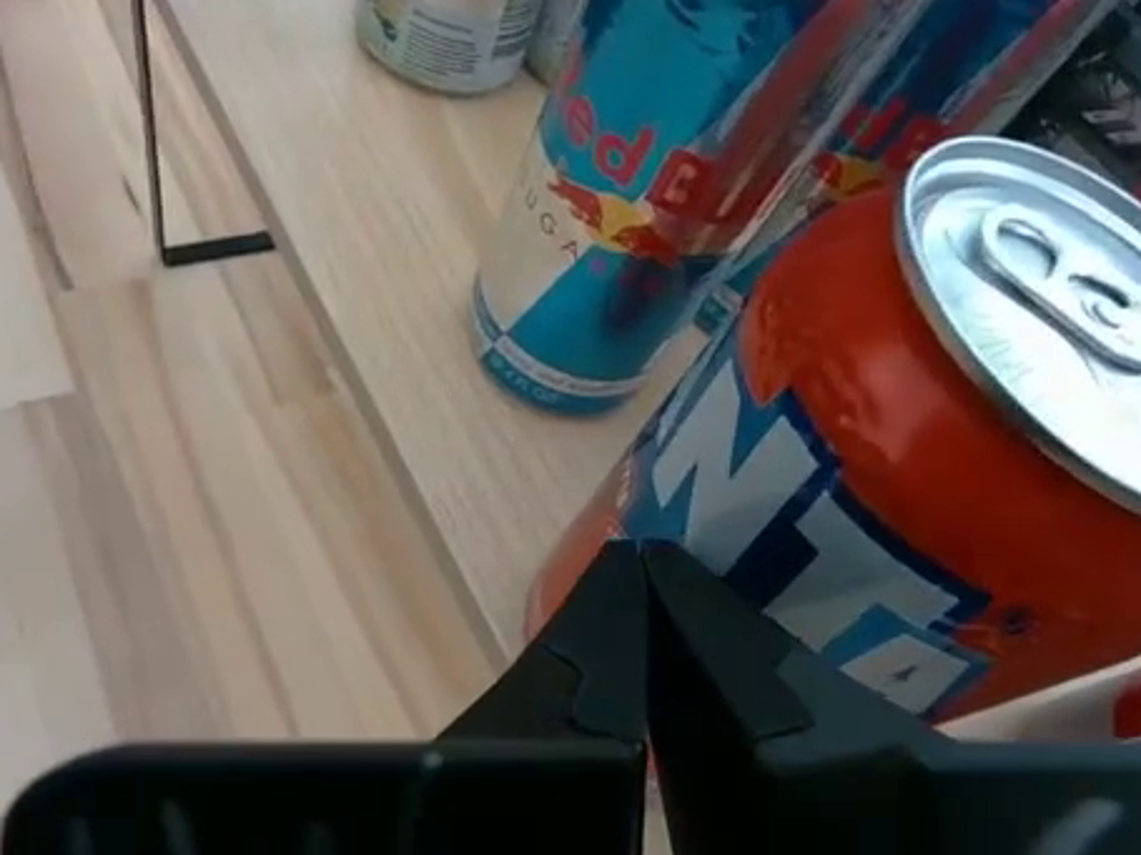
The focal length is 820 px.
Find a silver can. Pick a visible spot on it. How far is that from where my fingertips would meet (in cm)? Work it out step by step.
Where the fingertips would meet: pixel (648, 570), depth ≈ 10.9 cm
Silver can: pixel (440, 23), depth ≈ 24.5 cm
Forward = object depth - fingertip depth = 24.5 - 10.9 = 13.6 cm
Right of the fingertips ≈ -5.0 cm
Down from the fingertips ≈ -14.2 cm
Total distance = √(forward² + right² + down²) = √(13.6² + (-5.0)² + (-14.2)²) = 20.3 cm
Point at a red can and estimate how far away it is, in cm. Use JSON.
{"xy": [981, 447], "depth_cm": 8.0}
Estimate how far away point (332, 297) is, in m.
0.21
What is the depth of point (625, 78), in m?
0.14
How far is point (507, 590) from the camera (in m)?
0.18
